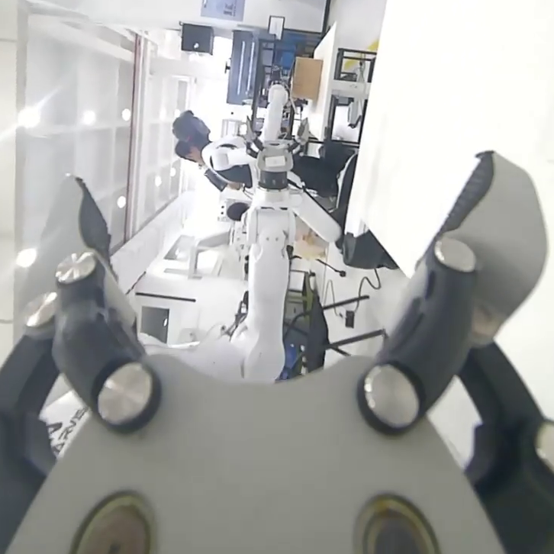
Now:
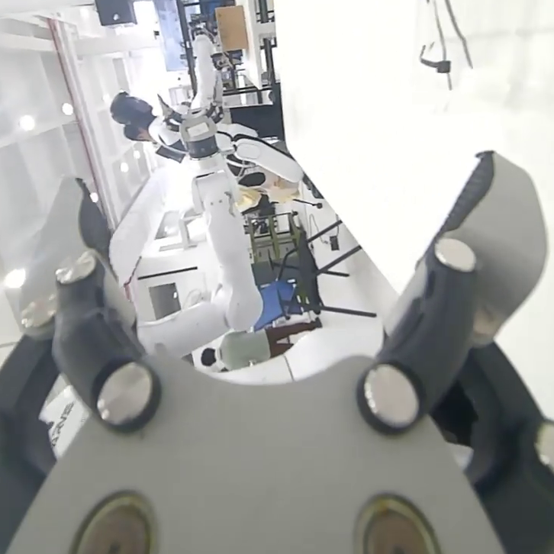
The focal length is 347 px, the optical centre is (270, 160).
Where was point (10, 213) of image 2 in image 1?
[46, 196]
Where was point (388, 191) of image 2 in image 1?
hidden
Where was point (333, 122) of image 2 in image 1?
[435, 188]
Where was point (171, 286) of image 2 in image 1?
[164, 312]
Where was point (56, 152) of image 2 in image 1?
[103, 151]
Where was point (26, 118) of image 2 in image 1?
[89, 113]
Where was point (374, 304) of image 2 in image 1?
hidden
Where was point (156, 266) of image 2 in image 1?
[156, 287]
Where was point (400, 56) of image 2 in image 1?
out of view
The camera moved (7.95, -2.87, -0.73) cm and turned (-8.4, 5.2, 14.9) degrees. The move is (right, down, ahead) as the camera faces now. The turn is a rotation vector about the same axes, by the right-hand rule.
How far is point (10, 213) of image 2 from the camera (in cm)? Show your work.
Same point in image 1: (46, 196)
Lens distortion: too large to triangulate
Depth: about 431.0 cm
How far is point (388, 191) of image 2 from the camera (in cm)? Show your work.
Same point in image 1: hidden, so can't triangulate
Depth: about 32.4 cm
